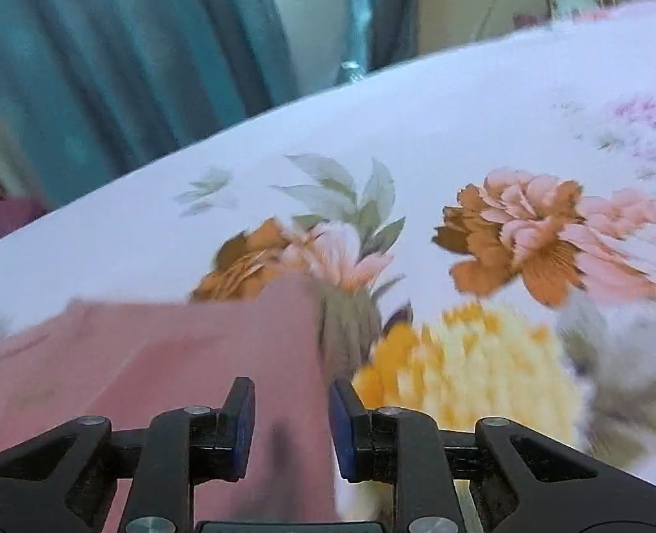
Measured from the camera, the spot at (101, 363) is 27.9 cm away.
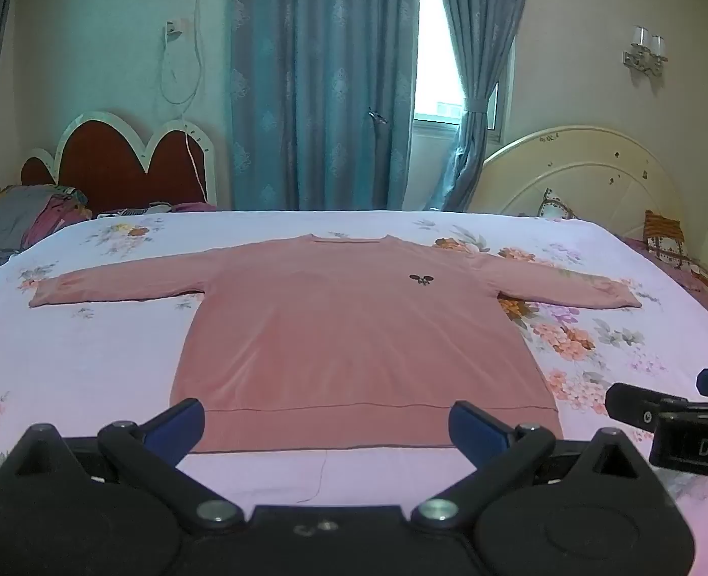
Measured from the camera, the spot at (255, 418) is 37.1 cm away.
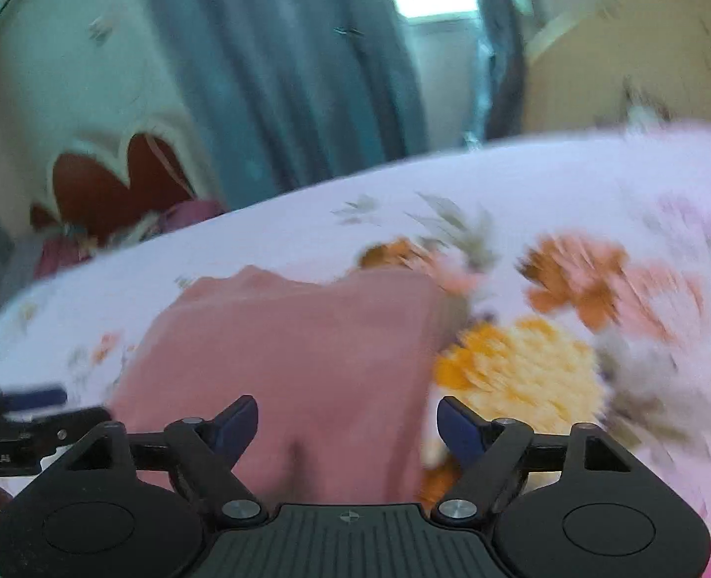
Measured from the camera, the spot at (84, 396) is 26.4 cm away.
